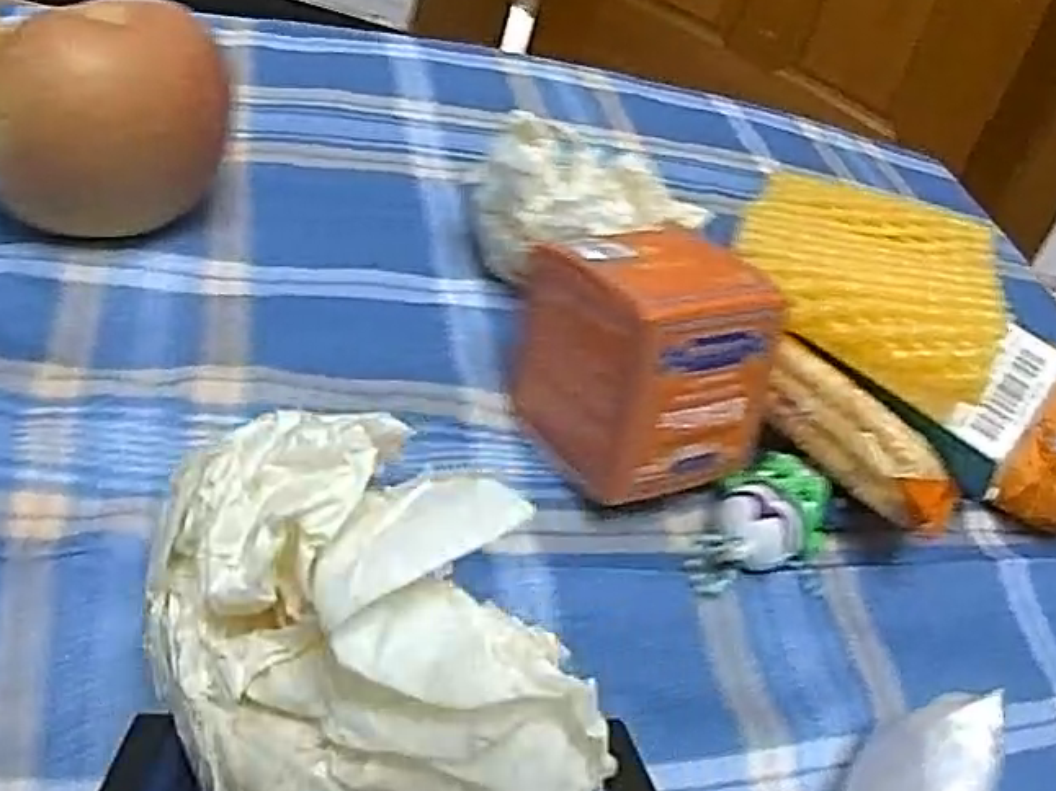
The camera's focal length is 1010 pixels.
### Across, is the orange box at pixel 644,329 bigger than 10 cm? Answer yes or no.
No.

